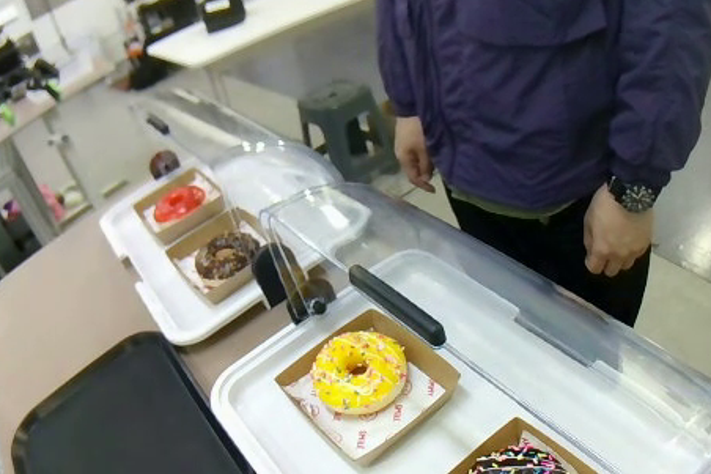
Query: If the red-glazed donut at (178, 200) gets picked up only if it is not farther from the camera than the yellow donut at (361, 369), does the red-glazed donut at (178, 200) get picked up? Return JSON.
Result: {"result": "no"}
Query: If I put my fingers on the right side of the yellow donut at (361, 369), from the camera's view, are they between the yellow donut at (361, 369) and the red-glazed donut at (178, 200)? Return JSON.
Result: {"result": "no"}
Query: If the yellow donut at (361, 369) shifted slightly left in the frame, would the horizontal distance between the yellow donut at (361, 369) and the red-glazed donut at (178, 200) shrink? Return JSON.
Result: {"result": "yes"}
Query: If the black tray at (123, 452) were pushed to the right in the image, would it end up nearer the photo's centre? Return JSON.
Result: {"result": "yes"}
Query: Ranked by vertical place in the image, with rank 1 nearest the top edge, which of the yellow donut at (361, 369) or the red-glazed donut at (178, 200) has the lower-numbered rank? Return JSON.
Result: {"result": "the red-glazed donut"}
